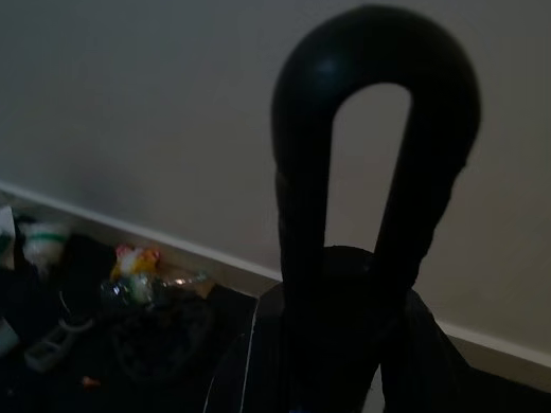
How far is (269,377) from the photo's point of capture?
2.75 inches

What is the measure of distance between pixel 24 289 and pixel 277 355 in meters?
1.002

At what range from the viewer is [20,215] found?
1049 millimetres

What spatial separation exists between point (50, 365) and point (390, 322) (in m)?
0.885

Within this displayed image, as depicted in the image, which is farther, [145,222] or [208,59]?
[145,222]

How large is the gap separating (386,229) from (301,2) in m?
0.399

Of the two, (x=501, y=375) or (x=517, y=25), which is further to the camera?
(x=501, y=375)

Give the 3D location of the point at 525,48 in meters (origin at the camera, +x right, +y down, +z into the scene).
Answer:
(0.214, -0.136, 0.360)

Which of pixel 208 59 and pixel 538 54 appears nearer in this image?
pixel 538 54

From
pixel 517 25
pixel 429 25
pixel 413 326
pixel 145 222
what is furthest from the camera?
pixel 145 222

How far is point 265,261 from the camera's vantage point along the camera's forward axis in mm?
802

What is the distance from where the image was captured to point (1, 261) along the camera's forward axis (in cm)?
93.6

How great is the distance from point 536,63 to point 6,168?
3.247ft

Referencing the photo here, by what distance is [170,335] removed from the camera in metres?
0.828

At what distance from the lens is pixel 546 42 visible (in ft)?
1.151

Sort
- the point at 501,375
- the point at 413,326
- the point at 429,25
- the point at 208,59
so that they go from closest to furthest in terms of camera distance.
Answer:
the point at 429,25 → the point at 413,326 → the point at 208,59 → the point at 501,375

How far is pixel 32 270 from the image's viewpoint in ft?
3.090

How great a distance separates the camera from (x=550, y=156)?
1.379 feet

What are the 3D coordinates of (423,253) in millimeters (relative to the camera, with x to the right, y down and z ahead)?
(25, 8, 73)

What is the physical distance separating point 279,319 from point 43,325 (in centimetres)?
92.5

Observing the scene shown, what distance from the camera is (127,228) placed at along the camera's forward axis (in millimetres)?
901

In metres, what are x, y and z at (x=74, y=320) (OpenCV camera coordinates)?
(-0.391, 0.222, 0.844)
